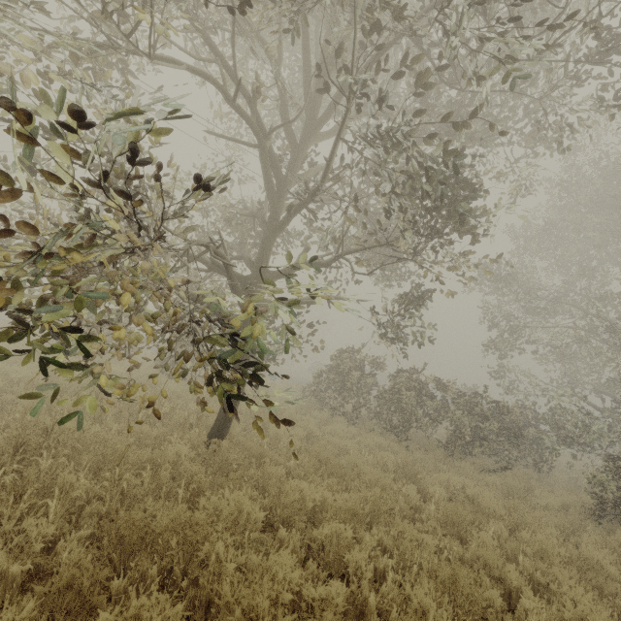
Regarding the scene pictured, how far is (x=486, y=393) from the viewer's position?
1257 centimetres

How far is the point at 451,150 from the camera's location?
427 centimetres

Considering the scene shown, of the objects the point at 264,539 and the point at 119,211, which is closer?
the point at 119,211

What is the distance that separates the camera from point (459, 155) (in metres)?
4.22

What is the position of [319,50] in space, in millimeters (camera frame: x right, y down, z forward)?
(242, -6812, 8148)

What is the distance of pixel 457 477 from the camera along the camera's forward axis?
887 cm

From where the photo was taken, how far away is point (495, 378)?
16.1 m

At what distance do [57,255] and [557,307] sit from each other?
18.6 m

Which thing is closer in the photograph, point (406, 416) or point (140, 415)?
point (140, 415)

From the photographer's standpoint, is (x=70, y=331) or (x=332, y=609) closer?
(x=70, y=331)

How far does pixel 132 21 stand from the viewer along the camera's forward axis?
6.84 m

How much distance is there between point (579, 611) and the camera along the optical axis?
152 inches

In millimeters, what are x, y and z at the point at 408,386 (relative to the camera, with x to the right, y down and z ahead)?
(4089, 3162, 12891)

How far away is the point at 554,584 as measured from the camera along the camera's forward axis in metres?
4.77

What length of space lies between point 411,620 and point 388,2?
7.32 meters

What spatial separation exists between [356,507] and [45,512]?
4.44 metres

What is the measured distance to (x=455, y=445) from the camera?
38.7 feet

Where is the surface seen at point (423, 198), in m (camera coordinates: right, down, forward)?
(1.85, -1.83, 5.07)

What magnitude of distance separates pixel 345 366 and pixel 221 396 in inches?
439

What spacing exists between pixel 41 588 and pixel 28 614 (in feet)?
0.91

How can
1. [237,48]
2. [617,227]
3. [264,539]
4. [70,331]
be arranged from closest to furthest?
[70,331] < [264,539] < [237,48] < [617,227]

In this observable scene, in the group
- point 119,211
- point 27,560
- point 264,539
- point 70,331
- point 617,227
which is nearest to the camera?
point 70,331

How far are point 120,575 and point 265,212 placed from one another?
7.78 m
